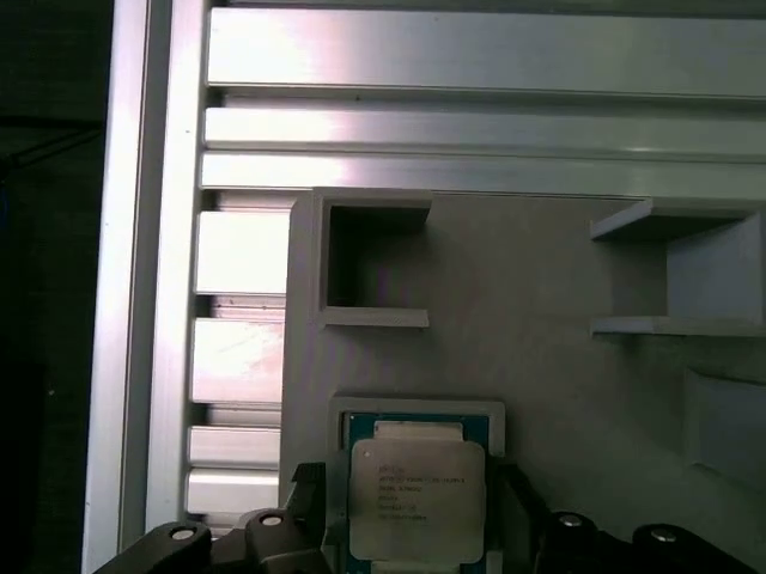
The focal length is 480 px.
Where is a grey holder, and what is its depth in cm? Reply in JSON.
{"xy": [713, 238], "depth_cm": 14.4}
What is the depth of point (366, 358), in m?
0.168
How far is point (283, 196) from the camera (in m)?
0.179
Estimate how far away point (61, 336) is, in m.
1.009
